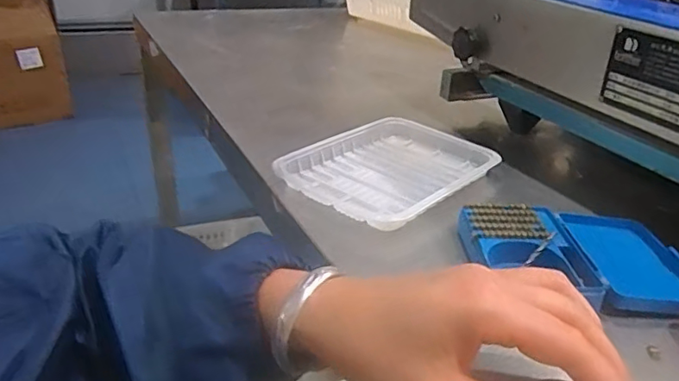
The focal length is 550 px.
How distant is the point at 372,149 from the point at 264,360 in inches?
11.75

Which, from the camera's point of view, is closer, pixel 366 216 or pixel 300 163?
pixel 366 216

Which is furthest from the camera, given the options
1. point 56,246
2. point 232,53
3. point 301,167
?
point 232,53

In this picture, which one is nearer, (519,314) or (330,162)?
(519,314)

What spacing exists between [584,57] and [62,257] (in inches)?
24.38

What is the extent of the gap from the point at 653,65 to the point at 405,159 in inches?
9.09

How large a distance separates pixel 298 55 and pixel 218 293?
0.669m

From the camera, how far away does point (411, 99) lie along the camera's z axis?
0.744m

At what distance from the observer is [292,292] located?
276 mm

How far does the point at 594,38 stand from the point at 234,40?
0.557 m

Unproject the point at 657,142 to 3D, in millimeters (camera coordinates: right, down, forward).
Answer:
(269, -41, 444)

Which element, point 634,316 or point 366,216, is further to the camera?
point 366,216

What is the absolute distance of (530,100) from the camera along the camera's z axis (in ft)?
1.888

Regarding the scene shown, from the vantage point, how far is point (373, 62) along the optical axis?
2.878 ft

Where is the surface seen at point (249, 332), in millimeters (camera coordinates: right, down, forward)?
(-43, 70, 281)

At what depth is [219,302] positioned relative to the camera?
0.932 feet

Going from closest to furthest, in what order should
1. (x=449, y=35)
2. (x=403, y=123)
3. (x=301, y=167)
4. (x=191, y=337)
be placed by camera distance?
1. (x=191, y=337)
2. (x=301, y=167)
3. (x=403, y=123)
4. (x=449, y=35)

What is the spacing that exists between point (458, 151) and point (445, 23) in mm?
209

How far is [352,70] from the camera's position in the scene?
0.838m

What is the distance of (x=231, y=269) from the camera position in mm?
295

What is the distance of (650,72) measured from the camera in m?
0.419

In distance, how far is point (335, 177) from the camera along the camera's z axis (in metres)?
0.490

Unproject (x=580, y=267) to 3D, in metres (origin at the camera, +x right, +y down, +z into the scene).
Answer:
(0.164, 0.052, 0.365)
